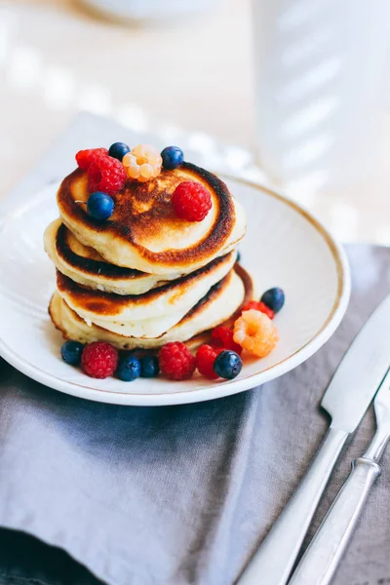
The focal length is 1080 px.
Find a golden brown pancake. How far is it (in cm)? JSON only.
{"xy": [181, 331], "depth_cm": 54.3}
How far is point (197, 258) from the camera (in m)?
0.52
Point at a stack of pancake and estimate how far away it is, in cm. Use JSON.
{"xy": [144, 262], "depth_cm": 51.1}
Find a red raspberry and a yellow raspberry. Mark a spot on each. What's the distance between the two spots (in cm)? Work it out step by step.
Red raspberry: pixel (99, 360), depth ≈ 52.1 cm
Yellow raspberry: pixel (255, 332), depth ≈ 53.4 cm
Offset in the image plane ≈ 7.7 cm
Depth offset = 53.4 - 52.1 = 1.3 cm
Total distance = √(offset in the image plane² + depth offset²) = √(7.7² + 1.3²) = 7.8 cm
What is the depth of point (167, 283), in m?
0.53
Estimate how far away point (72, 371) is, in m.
0.52
